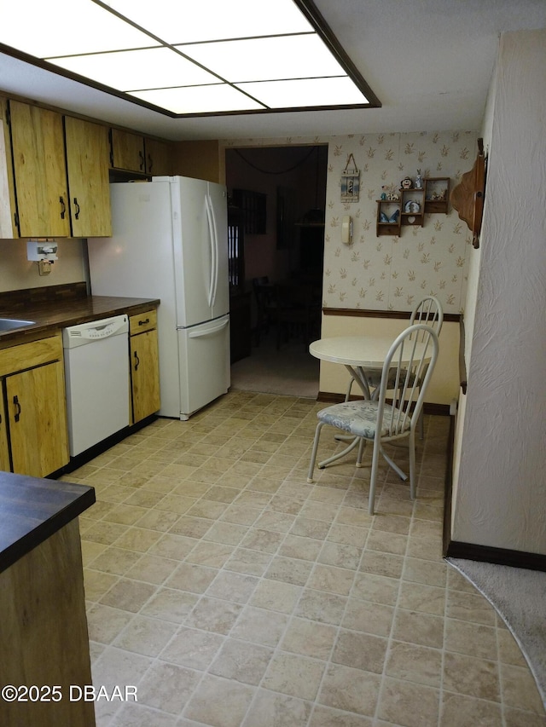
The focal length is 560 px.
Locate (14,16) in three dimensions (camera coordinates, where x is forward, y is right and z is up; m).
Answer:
(1.92, -0.89, 1.19)

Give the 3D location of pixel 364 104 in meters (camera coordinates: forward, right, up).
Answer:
(3.31, 0.54, 1.53)

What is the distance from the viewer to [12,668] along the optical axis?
3.66 ft

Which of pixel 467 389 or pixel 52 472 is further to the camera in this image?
pixel 52 472

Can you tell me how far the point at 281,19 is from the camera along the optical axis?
194 centimetres

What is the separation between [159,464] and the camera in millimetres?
3506

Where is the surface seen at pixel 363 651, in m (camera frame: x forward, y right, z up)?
(1.96, 0.32, -1.01)

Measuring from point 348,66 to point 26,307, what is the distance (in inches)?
97.8

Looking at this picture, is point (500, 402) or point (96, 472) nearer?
point (500, 402)

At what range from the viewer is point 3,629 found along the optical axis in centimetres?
109

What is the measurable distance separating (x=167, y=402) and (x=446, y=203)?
2.62 meters

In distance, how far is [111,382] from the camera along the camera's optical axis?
364 centimetres

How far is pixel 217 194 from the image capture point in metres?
4.41

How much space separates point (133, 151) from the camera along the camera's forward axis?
13.8 feet

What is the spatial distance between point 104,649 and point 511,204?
2.22m

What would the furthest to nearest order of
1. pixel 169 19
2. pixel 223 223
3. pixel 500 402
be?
1. pixel 223 223
2. pixel 500 402
3. pixel 169 19

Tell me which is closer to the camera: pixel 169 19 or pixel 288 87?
pixel 169 19

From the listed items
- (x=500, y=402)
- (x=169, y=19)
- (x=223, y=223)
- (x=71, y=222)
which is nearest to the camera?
(x=169, y=19)

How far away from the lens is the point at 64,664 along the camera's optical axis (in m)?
1.28

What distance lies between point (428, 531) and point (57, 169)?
300cm

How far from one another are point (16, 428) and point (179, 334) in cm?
152

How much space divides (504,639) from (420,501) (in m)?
1.07

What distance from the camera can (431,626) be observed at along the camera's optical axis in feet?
6.84
